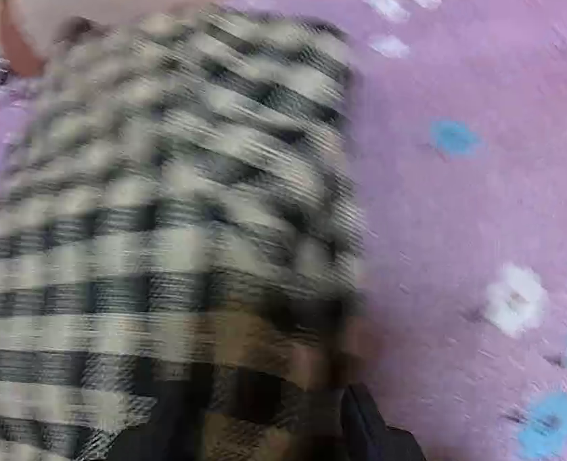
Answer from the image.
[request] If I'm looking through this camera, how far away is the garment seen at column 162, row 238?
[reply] 13.2 cm or so.
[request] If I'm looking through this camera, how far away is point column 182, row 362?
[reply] 11.0 cm or so.
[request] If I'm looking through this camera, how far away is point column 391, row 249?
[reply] 16.5 cm or so.
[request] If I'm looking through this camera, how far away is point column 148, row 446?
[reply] 7.9 cm or so.
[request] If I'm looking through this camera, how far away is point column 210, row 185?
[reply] 13.7 cm or so.
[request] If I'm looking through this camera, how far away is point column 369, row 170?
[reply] 19.2 cm or so.
